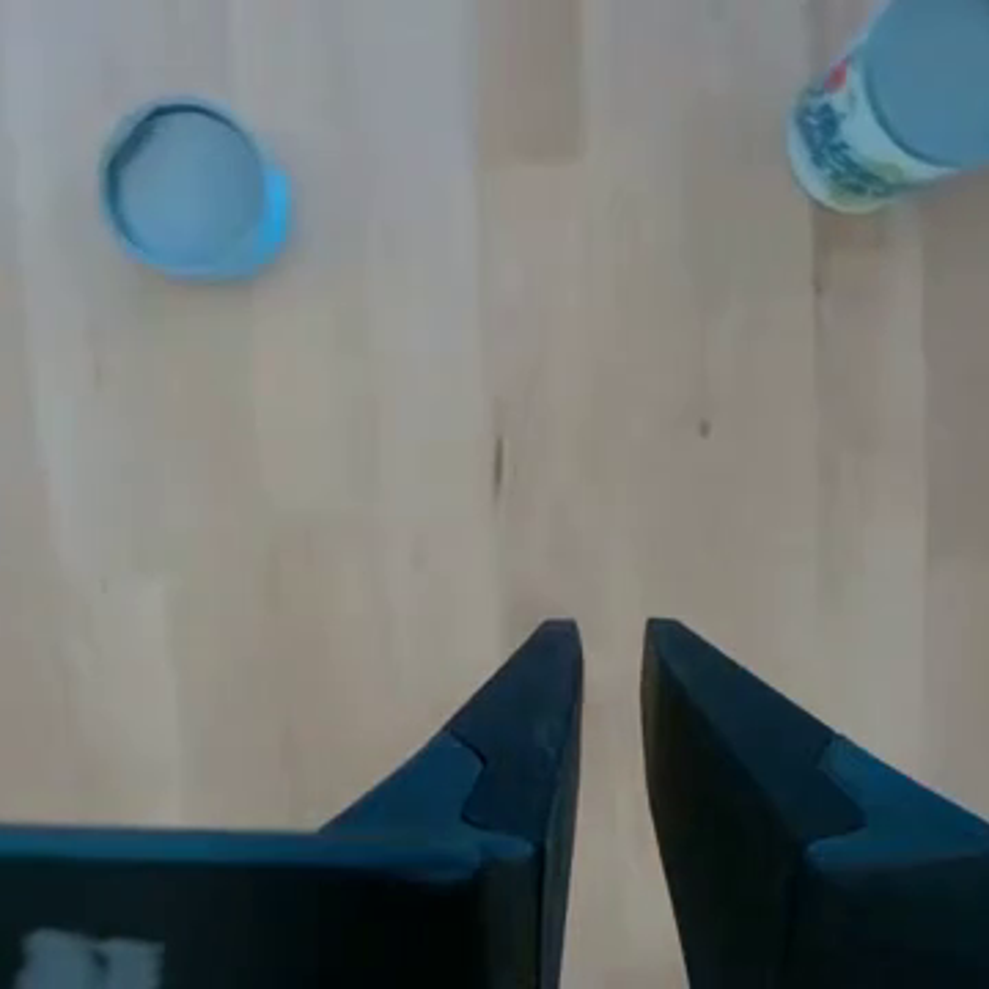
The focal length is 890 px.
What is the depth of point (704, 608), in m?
0.393
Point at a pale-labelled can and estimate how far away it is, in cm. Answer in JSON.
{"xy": [929, 100], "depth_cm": 29.8}
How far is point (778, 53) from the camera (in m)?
0.369
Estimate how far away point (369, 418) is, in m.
0.379
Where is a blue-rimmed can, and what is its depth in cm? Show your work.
Location: (196, 190)
Opposite edges: (103, 189), (289, 189)
Span in the image = 289 - 103 = 186 px
Physical span ≈ 7.0 cm
Depth = focal length × physical span / span in the image = 890 × 7.0 / 186 = 33.5 cm
